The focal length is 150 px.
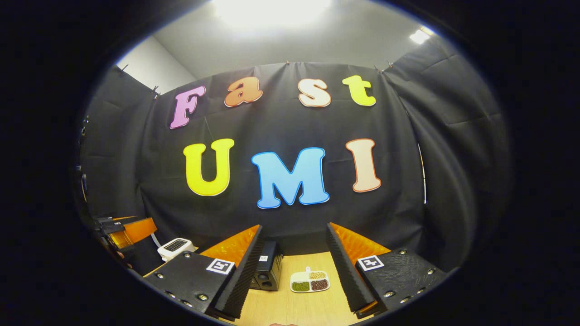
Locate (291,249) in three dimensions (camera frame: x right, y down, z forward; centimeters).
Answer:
(0.2, 49.8, 64.3)

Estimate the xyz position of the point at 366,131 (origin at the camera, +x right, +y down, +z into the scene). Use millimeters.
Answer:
(384, -201, 639)

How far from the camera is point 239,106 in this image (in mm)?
665

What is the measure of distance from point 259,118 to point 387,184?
29.16 inches

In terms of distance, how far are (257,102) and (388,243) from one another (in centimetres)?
116.8

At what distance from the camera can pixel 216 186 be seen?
2.071ft

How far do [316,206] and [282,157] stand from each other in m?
0.293

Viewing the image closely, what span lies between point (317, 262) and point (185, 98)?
134.5 centimetres

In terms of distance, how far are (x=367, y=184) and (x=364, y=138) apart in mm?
257

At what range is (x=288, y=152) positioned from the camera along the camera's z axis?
643 millimetres

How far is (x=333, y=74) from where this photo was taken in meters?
0.696

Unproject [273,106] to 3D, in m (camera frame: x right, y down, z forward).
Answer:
(-0.089, -0.337, 0.661)

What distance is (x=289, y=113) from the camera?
656 mm

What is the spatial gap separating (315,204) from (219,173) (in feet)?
1.576

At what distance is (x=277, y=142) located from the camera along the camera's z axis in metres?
0.647

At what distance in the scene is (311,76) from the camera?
699mm

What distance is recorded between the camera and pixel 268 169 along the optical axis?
2.100 ft

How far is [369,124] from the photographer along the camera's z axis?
0.641 m
